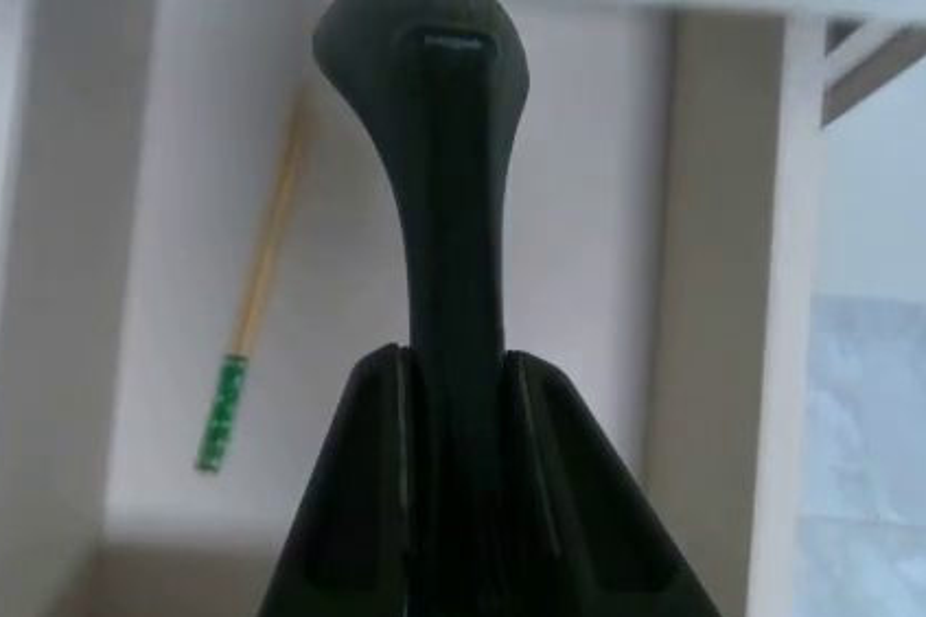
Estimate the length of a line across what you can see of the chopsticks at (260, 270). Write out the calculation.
Real size ~ 25.6 cm
Opposite edges: (207, 471), (309, 90)
Size in pixels = sqrt((309 - 207)**2 + (471 - 90)**2) = 394 px
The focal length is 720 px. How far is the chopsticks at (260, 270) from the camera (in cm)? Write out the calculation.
Distance from the camera = focal length * real size / size in pixels = 720 * 25.6 / 394 = 46.8 cm
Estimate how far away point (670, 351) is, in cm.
41.5
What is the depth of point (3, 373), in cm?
31.3
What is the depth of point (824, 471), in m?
0.846
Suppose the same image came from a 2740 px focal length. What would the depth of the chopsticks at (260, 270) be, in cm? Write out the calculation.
Distance from the camera = focal length * real size / size in pixels = 2740 * 25.6 / 394 = 178.0 cm
